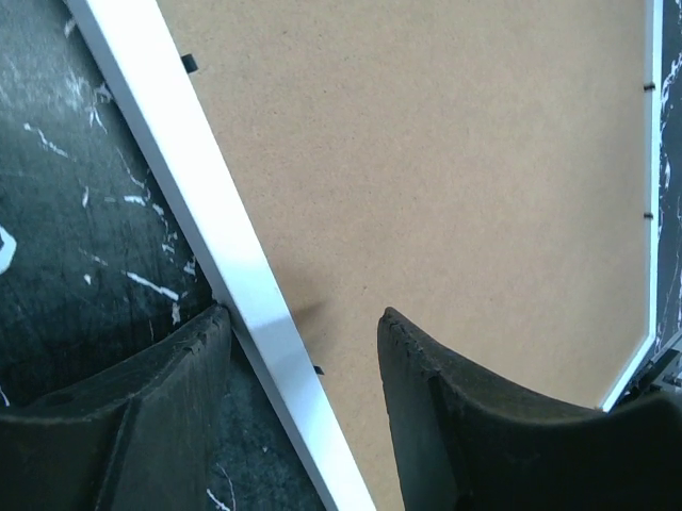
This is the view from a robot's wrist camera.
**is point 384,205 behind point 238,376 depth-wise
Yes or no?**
Yes

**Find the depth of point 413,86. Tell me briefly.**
Somewhere near 0.184m.

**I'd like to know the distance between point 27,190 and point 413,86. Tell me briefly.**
~0.140m

